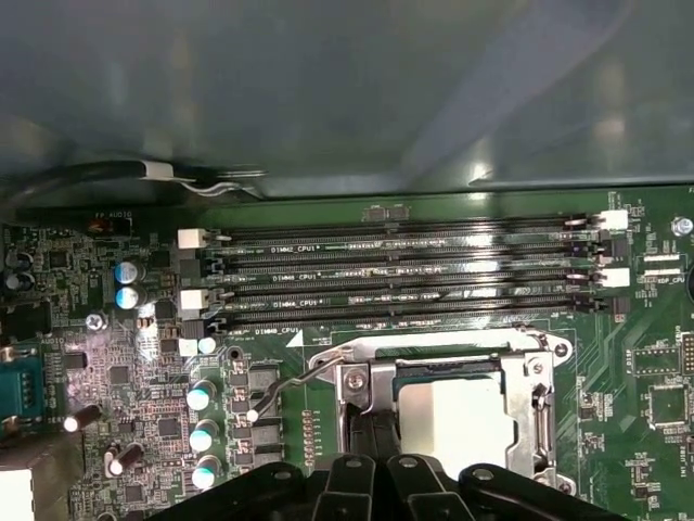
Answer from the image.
Q: Of the two, the spot at (x=294, y=469) and the spot at (x=512, y=267), which one is farther back?
A: The spot at (x=512, y=267)
Q: Can you tell if the spot at (x=99, y=468) is more than 40 cm away from the camera?
A: Nope
Q: I wonder if the spot at (x=22, y=352) is further away from the camera than the spot at (x=191, y=138).
A: Yep
Q: How far does the spot at (x=488, y=241) lie from the point of view of this shot?
A: 16.5 cm
Q: If I'm looking through this camera, how far away is the spot at (x=557, y=477)?
A: 17.0 cm
Q: how far apart the spot at (x=22, y=352) and the spot at (x=557, y=477)
A: 21.1 cm
Q: Quick check: how far is the spot at (x=99, y=468) from the spot at (x=191, y=138)?
A: 13.6 cm
